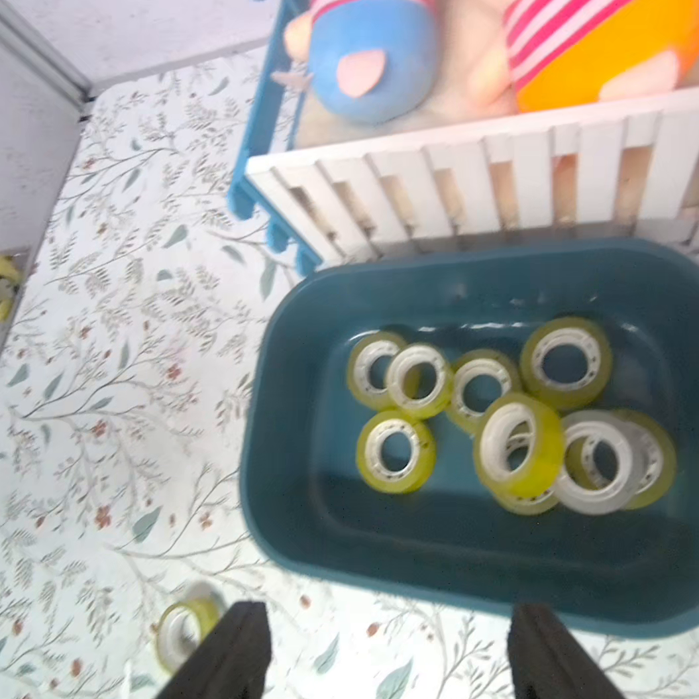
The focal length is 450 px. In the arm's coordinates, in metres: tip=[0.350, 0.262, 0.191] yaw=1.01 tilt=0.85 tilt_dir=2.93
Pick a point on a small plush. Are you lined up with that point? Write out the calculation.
Small plush: at (368, 38)
Where the gripper would land if lowered vertically: (498, 577)
Error right in the image ≈ -0.040 m
Error up in the image ≈ 0.267 m
Image right, in the arm's axes = (cos(yaw), sin(yaw)) = (cos(1.01), sin(1.01)) = (0.532, 0.847)
Image up, in the arm's axes = (-sin(yaw), cos(yaw)) = (-0.847, 0.532)
Move = error right × image right + error up × image up = -0.040 × (0.532, 0.847) + 0.267 × (-0.847, 0.532) = (-0.247, 0.108) m
New position = tip + move = (0.350, 0.262) + (-0.247, 0.108) = (0.103, 0.370) m
Distance to move = √((-0.247)² + 0.108²) = 0.270 m
Lined up (within 0.02 m)? 0.270 ≥ 0.02, so no
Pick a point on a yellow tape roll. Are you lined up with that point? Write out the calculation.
Yellow tape roll: at (394, 482)
Where the gripper would land if lowered vertically: (498, 577)
Error right in the image ≈ -0.060 m
Error up in the image ≈ 0.049 m
Image right, in the arm's axes = (cos(yaw), sin(yaw)) = (cos(1.01), sin(1.01)) = (0.532, 0.847)
Image up, in the arm's axes = (-sin(yaw), cos(yaw)) = (-0.847, 0.532)
Move = error right × image right + error up × image up = -0.060 × (0.532, 0.847) + 0.049 × (-0.847, 0.532) = (-0.073, -0.025) m
New position = tip + move = (0.350, 0.262) + (-0.073, -0.025) = (0.277, 0.237) m
Distance to move = √((-0.073)² + (-0.025)²) = 0.077 m
Lined up (within 0.02 m)? 0.077 ≥ 0.02, so no
